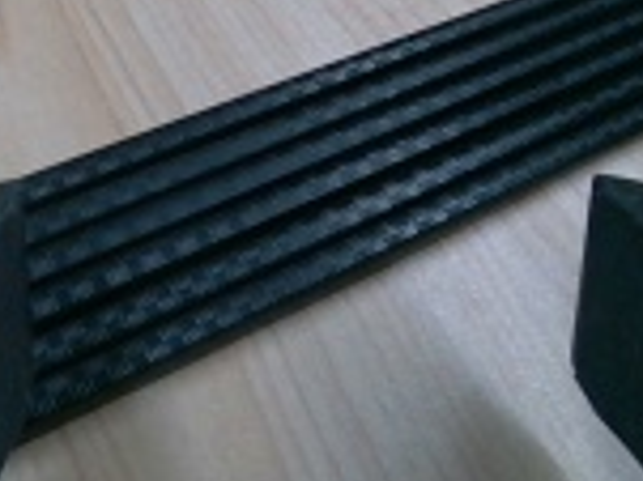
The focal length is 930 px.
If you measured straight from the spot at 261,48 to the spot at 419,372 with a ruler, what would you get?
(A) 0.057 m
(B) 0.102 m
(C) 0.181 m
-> A
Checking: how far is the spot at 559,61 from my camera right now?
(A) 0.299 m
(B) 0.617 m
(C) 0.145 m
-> C
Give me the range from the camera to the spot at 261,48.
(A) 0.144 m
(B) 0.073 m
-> A
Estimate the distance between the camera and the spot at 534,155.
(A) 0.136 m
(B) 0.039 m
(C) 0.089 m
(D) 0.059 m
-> A
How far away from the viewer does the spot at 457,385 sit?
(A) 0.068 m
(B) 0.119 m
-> B
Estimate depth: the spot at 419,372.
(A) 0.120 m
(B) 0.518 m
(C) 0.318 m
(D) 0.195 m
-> A
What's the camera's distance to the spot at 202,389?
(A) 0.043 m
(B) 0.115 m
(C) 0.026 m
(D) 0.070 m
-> B
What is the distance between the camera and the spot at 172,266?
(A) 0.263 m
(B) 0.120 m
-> B
